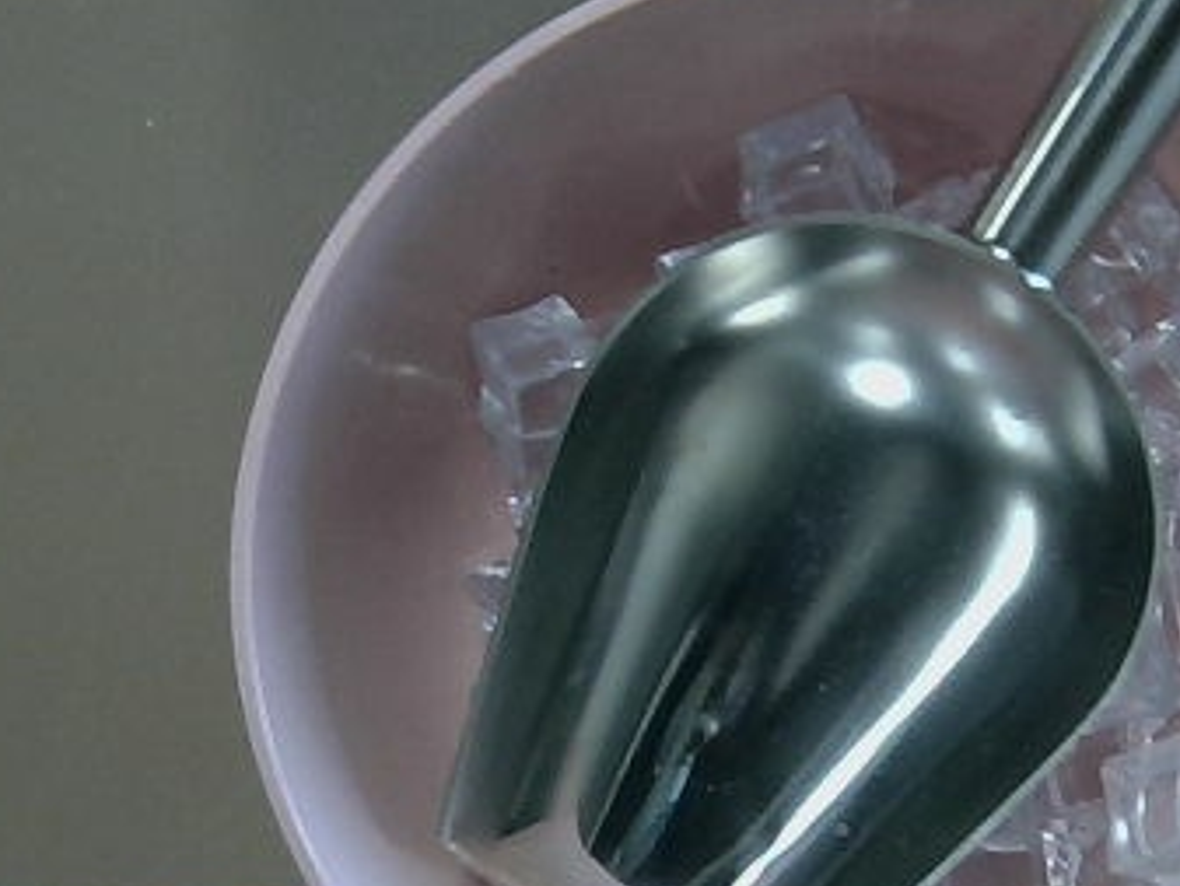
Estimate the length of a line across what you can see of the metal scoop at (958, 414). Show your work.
Actual size: about 8.3 cm
Endpoints: (652, 292), (1149, 491)
Apparent size = sqrt((1149 - 652)^2 + (491 - 292)^2) = 535 px
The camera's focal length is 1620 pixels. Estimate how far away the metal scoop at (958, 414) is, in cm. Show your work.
Distance from the camera = focal length * actual size / apparent size = 1620 * 8.3 / 535 = 25.1 cm
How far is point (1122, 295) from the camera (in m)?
0.29
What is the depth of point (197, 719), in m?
0.37
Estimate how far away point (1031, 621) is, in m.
0.26
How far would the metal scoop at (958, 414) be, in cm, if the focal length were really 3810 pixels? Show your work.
Distance from the camera = focal length * actual size / apparent size = 3810 * 8.3 / 535 = 59.1 cm
